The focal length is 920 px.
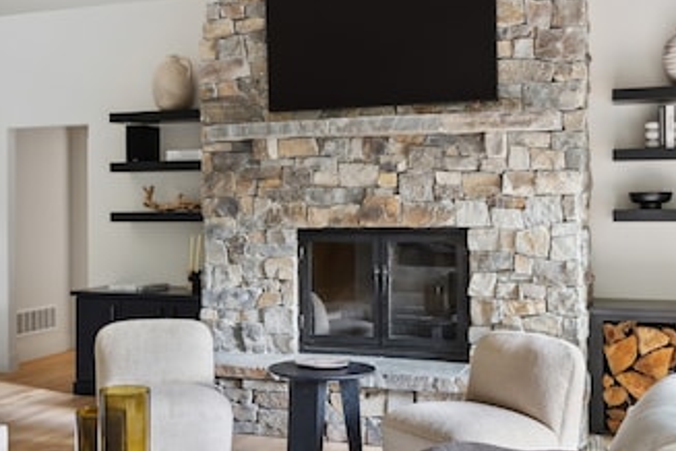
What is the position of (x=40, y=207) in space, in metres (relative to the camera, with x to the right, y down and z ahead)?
(-2.60, -0.15, 7.89)

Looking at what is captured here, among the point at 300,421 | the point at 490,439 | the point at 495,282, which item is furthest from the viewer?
the point at 495,282

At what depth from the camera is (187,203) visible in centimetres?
647

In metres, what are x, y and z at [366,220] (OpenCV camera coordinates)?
(0.16, -0.03, 5.39)

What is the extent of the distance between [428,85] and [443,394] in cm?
172

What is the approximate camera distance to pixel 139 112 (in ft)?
21.2

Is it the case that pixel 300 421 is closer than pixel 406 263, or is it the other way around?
pixel 300 421

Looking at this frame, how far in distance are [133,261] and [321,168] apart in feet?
6.52

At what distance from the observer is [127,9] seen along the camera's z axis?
6721 millimetres

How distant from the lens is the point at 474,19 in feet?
17.0

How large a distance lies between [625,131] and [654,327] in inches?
47.6

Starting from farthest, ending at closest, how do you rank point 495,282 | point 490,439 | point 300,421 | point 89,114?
point 89,114, point 495,282, point 300,421, point 490,439

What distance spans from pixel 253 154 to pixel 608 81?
2209 millimetres

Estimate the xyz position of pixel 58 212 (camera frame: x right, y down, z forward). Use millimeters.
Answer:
(-2519, -121, 8168)

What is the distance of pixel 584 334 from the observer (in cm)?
519

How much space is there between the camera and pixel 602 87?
576cm

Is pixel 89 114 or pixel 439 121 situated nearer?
pixel 439 121

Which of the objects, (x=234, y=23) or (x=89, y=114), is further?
(x=89, y=114)

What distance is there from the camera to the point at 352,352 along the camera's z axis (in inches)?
217

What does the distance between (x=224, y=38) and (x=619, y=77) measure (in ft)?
7.95

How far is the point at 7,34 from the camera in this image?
7.09m

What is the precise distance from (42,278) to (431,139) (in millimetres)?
4191

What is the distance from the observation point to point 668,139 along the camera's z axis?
546 cm
